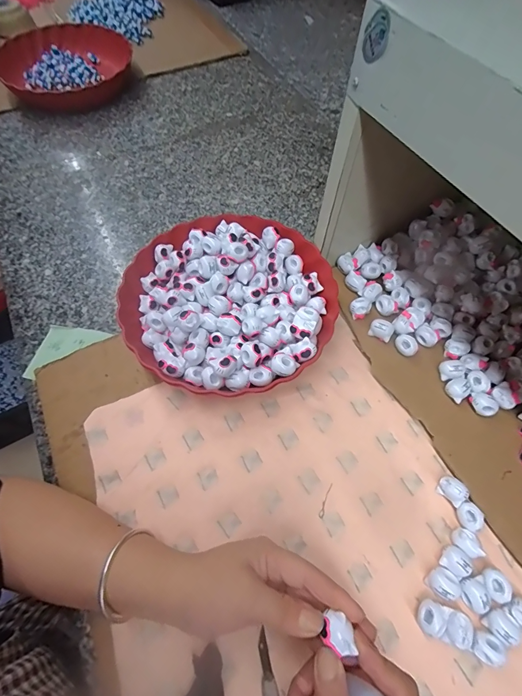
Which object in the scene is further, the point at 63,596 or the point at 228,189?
the point at 228,189

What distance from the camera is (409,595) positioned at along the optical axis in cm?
30.5

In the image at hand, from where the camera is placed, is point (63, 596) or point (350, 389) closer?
point (63, 596)

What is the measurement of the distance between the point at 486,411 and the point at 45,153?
2.385 ft

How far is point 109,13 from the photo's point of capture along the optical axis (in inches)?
28.07

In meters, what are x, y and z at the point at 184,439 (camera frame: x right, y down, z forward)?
(-0.080, 0.095, 0.365)

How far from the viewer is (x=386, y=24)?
231 millimetres

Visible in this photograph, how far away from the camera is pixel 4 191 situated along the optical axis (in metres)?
0.530

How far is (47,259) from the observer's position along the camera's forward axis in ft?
1.562

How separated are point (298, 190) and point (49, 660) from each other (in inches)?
23.92

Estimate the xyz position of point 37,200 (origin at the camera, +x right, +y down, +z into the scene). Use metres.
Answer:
(-0.334, -0.220, 0.527)

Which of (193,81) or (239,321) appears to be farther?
(193,81)

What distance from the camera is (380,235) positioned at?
1.485 ft

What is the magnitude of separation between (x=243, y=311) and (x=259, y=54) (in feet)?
2.185

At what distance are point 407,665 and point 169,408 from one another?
30.5 cm

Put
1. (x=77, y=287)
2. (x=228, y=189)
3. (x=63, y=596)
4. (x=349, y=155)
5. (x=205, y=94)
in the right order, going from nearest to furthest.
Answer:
1. (x=63, y=596)
2. (x=349, y=155)
3. (x=77, y=287)
4. (x=228, y=189)
5. (x=205, y=94)

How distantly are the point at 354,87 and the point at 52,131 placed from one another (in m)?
0.562

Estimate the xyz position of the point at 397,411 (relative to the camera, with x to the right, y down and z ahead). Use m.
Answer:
(0.149, 0.069, 0.383)

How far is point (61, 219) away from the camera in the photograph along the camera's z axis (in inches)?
20.13

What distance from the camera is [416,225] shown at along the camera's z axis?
44.2 cm

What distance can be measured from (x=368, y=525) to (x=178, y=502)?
0.597 feet

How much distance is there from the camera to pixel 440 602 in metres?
0.301

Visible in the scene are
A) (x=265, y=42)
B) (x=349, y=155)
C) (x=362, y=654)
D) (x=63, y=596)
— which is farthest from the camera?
(x=265, y=42)
